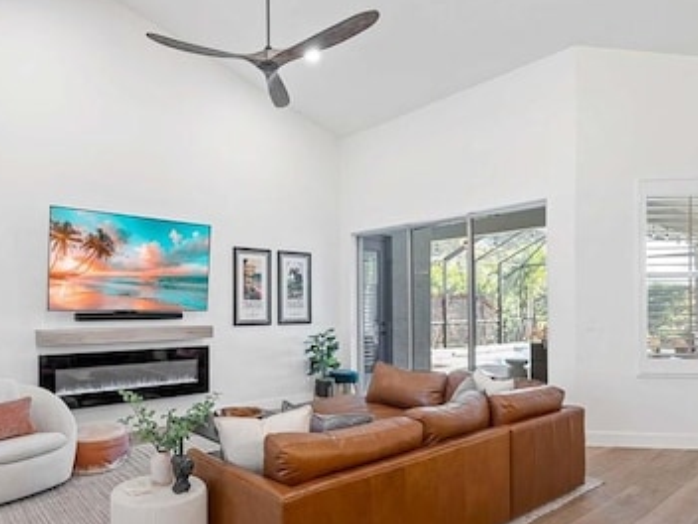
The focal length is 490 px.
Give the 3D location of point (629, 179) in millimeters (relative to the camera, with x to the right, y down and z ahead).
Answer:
(2551, -714, 5252)

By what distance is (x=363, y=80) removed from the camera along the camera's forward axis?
602cm

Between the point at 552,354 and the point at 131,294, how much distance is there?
4.30 metres

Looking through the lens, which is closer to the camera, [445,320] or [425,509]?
[425,509]

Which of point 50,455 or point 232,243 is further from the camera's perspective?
point 232,243

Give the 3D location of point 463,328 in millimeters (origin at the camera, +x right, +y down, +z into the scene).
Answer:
(1283, 833, 6092)

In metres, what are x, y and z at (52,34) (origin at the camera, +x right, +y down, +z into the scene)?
(-2.91, -2.18, 4.66)

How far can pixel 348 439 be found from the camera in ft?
7.21

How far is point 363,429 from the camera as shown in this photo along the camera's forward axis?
2339 mm

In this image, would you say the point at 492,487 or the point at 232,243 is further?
the point at 232,243

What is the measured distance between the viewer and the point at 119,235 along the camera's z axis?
4.84 m

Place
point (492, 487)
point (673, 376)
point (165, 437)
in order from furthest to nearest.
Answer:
point (673, 376) > point (492, 487) > point (165, 437)

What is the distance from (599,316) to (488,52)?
9.11ft

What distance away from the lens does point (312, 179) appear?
23.1 feet

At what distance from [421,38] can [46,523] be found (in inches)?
205

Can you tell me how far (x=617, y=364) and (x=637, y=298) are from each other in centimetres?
64

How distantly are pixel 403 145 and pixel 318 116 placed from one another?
124 centimetres

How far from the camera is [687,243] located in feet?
17.2

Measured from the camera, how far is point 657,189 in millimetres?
5244

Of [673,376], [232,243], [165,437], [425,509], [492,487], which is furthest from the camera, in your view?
[232,243]

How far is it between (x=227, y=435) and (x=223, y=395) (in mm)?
3763

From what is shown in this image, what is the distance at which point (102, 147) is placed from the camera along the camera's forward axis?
4.90 m

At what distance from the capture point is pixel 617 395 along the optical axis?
197 inches
